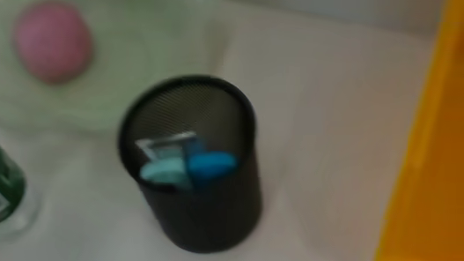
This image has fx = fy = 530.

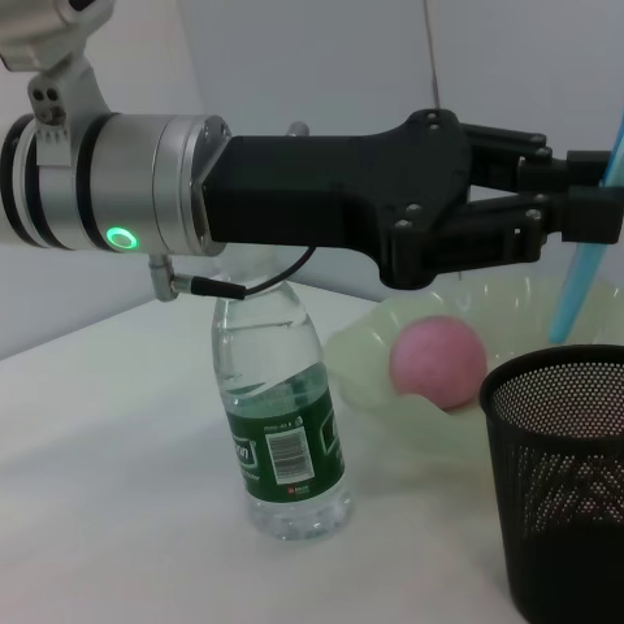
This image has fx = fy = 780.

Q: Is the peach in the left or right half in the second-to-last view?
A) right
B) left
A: B
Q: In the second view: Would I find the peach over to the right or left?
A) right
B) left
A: A
